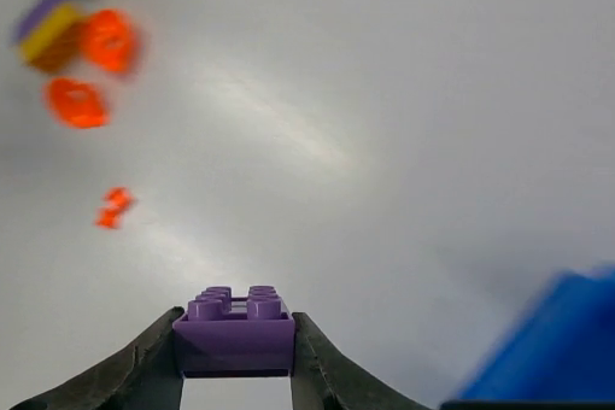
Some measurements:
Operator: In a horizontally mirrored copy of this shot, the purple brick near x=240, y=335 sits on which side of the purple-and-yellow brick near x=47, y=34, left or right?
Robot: left
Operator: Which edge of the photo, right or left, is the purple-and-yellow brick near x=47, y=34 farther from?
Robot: right
